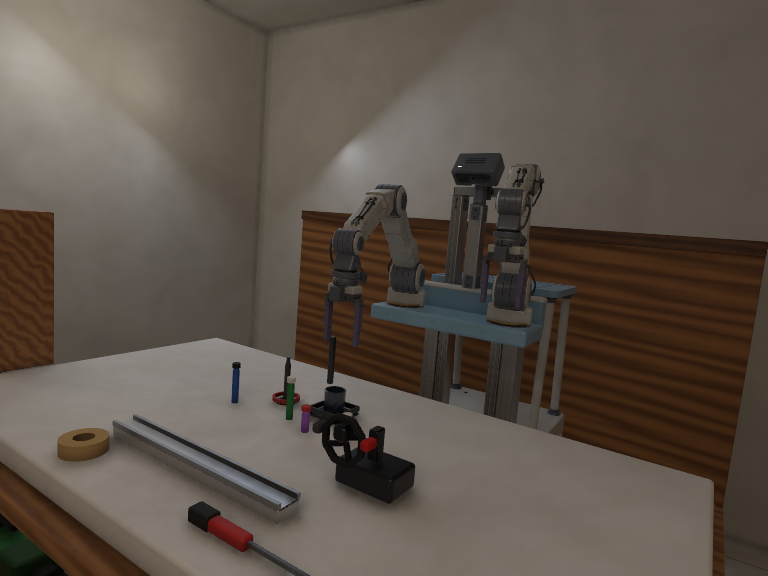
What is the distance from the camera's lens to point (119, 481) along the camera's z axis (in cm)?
91.7

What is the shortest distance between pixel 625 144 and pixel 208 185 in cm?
264.7

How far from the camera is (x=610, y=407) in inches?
93.56

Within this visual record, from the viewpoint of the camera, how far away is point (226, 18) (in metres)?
3.487

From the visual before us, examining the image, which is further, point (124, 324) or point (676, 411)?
point (124, 324)

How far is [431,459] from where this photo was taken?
3.628 feet

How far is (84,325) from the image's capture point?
2.968 meters

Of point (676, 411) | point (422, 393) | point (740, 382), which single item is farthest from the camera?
point (676, 411)

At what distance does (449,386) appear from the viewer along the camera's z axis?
1889mm

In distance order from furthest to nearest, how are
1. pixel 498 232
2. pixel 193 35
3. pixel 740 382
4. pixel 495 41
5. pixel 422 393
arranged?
pixel 193 35
pixel 495 41
pixel 740 382
pixel 422 393
pixel 498 232

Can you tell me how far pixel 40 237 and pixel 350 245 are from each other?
950 millimetres

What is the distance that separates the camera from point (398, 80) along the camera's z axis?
3.207m

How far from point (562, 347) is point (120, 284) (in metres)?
2.602

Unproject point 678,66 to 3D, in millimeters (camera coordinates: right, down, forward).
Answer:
(1384, -1041, 2370)

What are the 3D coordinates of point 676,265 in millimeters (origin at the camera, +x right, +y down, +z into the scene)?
(1273, -98, 2195)

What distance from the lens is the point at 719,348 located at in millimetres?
2126

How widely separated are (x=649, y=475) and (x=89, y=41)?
329.3 centimetres

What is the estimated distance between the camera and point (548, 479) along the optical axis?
1.058 m

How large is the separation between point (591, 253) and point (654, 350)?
0.515 meters

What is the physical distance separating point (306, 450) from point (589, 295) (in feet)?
5.781

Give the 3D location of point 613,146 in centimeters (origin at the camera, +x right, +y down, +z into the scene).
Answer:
(115.7, -71.3, 254.2)

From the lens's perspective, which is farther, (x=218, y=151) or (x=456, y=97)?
(x=218, y=151)

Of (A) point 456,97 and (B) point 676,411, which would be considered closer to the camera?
(B) point 676,411
